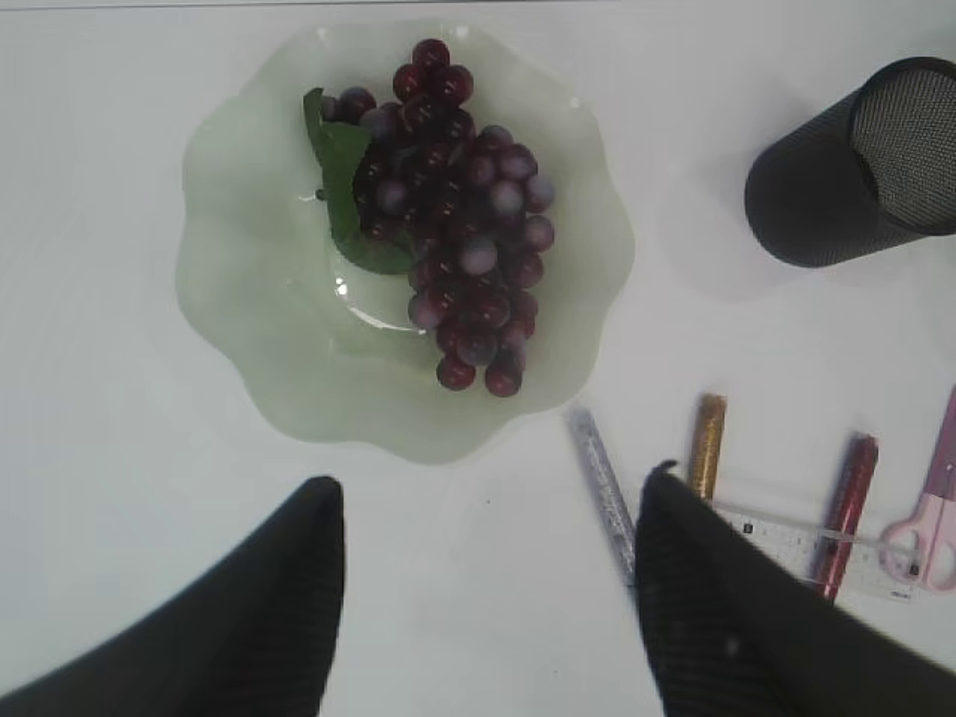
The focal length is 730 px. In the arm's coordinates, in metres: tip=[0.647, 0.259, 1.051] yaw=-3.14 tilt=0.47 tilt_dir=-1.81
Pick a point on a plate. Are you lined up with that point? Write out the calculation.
Plate: pixel (330, 357)
Going straight down, the gripper lands at: (425, 442)
Error right in the picture: about -0.048 m
Error up in the picture: about 0.041 m
Picture right, in the arm's axes = (cos(yaw), sin(yaw)) = (cos(-3.14), sin(-3.14)) = (-1.000, -0.002)
Picture up, in the arm's axes = (-sin(yaw), cos(yaw)) = (0.002, -1.000)
Move = error right * picture right + error up * picture up = -0.048 * (-1.000, -0.002) + 0.041 * (0.002, -1.000) = (0.048, -0.041) m
Goal = tip + move = (0.647, 0.259) + (0.048, -0.041) = (0.695, 0.218) m
Length of the move = sqrt(0.048^2 + (-0.041)^2) = 0.063 m
Lined up (within 0.02 m)? 0.063 >= 0.02, so no
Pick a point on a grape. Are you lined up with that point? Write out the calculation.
Grape: pixel (453, 372)
Going straight down, the gripper lands at: (425, 442)
Error right in the picture: about 0.012 m
Error up in the picture: about 0.032 m
Picture right, in the arm's axes = (cos(yaw), sin(yaw)) = (cos(-3.14), sin(-3.14)) = (-1.000, -0.002)
Picture up, in the arm's axes = (-sin(yaw), cos(yaw)) = (0.002, -1.000)
Move = error right * picture right + error up * picture up = 0.012 * (-1.000, -0.002) + 0.032 * (0.002, -1.000) = (-0.012, -0.032) m
Goal = tip + move = (0.647, 0.259) + (-0.012, -0.032) = (0.635, 0.227) m
Length of the move = sqrt((-0.012)^2 + (-0.032)^2) = 0.034 m
Lined up (within 0.02 m)? 0.034 >= 0.02, so no
